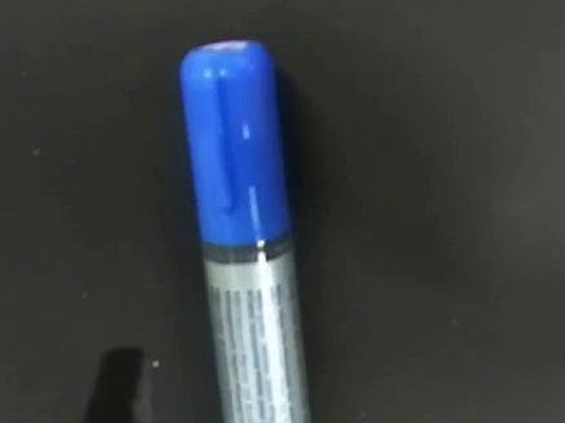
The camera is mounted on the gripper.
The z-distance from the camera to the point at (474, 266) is 20 centimetres.
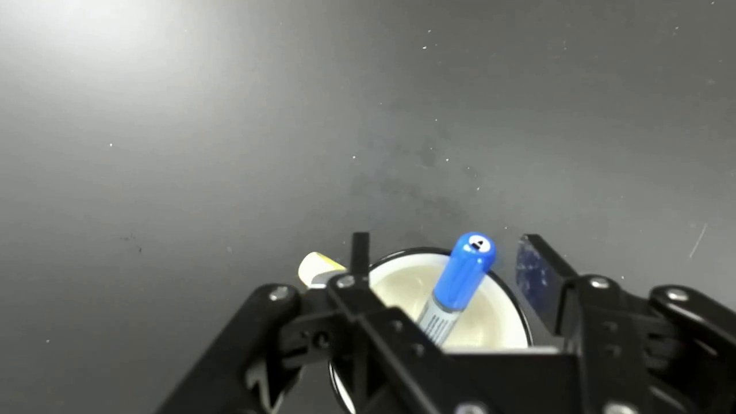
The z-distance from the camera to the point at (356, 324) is 10 centimetres.
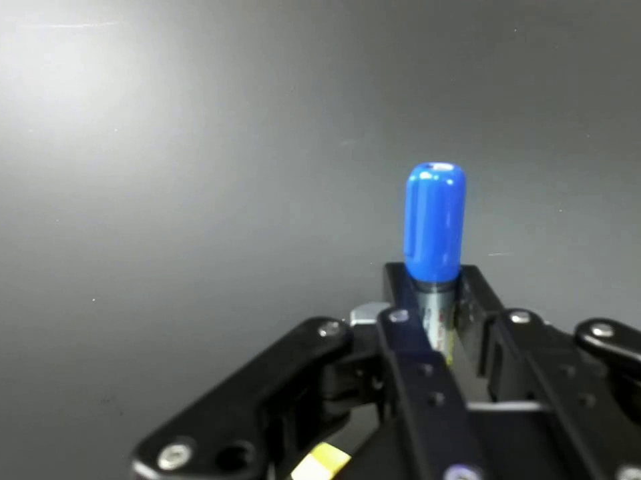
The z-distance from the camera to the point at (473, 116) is 34 centimetres.
